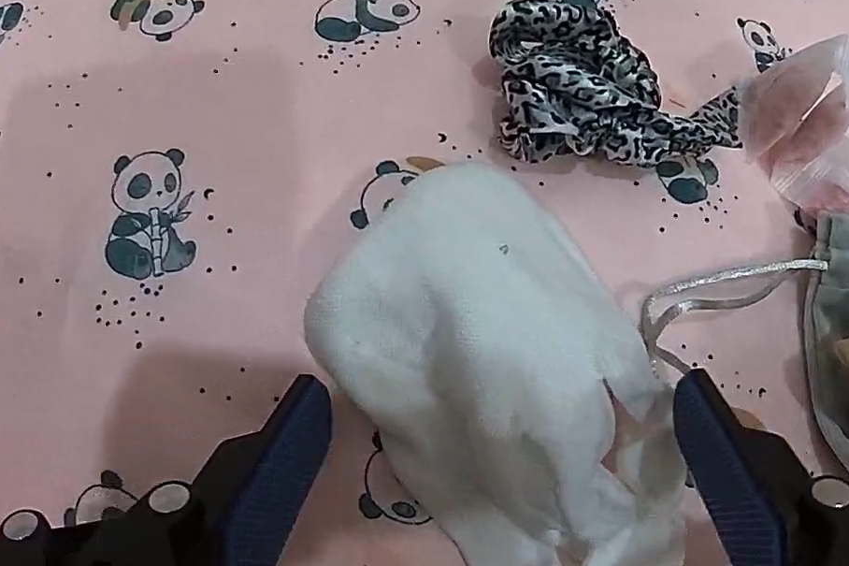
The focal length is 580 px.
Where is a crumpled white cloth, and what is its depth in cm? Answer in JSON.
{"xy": [482, 364], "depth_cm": 10.1}
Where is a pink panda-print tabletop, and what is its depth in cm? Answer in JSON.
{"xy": [117, 82], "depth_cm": 13.4}
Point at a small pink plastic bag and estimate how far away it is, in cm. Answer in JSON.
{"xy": [800, 93], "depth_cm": 15.6}
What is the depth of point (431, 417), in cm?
10.6
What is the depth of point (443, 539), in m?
0.110
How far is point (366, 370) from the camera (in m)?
0.106
